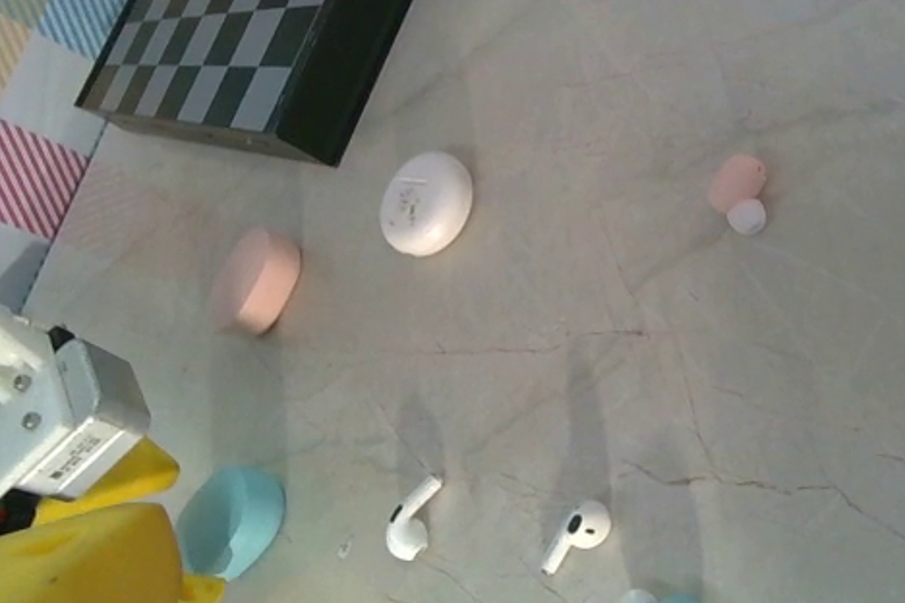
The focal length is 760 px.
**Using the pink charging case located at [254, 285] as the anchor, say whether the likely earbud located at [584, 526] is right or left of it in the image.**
right

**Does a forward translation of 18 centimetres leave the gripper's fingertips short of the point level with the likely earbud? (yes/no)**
no

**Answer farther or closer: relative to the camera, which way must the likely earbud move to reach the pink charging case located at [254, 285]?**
farther

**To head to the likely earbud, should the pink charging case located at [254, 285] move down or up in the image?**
down

